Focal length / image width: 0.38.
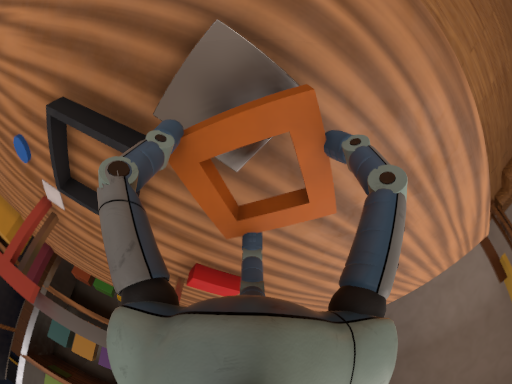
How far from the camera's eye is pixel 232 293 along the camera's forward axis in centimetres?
41.8

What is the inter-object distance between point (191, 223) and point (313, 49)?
0.986ft

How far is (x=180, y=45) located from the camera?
145 mm

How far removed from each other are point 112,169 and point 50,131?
265mm

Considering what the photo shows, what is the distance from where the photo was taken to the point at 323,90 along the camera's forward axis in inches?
6.85

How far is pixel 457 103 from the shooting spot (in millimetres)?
149

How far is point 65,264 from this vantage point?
74.2 centimetres

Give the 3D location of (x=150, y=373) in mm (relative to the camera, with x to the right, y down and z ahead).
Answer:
(-19, 33, 20)

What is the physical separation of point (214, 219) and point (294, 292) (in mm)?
466

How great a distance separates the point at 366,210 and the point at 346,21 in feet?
0.61

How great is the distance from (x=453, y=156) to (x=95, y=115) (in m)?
0.54

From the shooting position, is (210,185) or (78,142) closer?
(210,185)

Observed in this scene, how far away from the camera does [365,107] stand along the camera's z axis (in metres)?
0.18

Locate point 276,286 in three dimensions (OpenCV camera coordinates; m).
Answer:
(0.054, 0.251, 0.475)

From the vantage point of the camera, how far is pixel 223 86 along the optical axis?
0.490 ft

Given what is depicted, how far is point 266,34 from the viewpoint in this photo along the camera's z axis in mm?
140

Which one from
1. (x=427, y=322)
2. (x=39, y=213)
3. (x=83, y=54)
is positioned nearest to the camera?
(x=83, y=54)

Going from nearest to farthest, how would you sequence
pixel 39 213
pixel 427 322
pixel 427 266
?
pixel 39 213 < pixel 427 266 < pixel 427 322

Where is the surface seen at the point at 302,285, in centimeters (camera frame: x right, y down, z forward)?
(12.5, 25.1, 47.3)

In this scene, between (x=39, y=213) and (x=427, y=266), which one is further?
(x=427, y=266)

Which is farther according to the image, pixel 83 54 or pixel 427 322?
pixel 427 322

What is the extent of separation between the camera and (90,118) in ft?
0.56

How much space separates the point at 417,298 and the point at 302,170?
15.322ft
